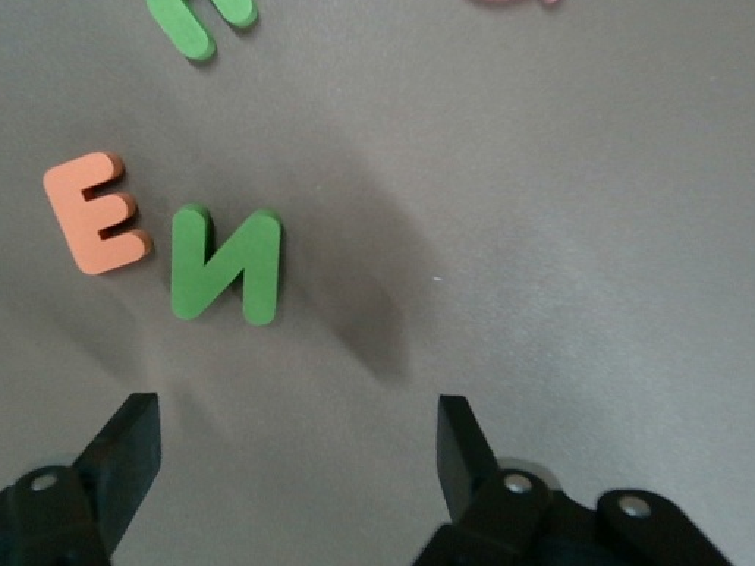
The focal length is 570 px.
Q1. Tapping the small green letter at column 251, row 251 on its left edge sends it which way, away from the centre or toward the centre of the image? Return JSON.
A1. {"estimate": "toward the centre"}

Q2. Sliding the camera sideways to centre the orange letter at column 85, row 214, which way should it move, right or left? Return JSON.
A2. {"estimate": "left"}

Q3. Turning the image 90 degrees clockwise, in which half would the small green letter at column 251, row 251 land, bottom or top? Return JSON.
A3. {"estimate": "top"}

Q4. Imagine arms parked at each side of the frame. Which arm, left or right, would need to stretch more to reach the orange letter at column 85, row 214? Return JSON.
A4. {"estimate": "right"}

